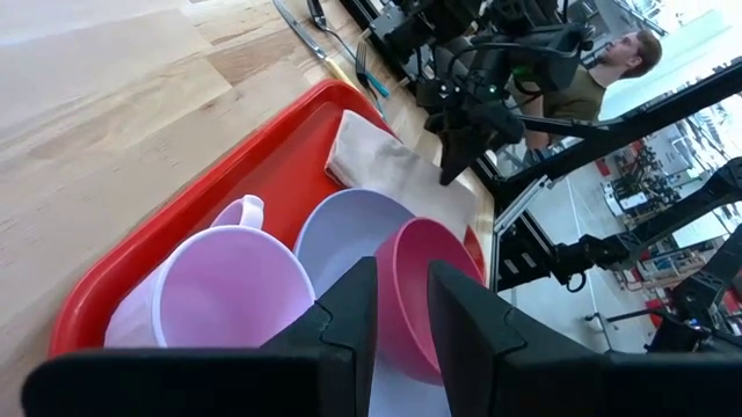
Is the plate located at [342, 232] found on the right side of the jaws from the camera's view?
No.
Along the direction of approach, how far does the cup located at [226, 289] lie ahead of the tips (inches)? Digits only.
4.5
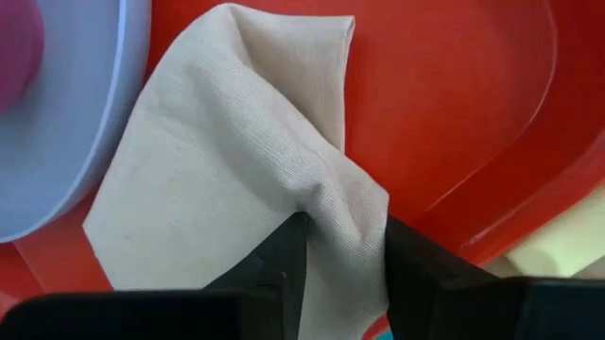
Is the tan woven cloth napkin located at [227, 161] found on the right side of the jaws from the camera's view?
No.
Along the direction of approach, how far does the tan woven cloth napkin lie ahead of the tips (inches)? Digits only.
1.0
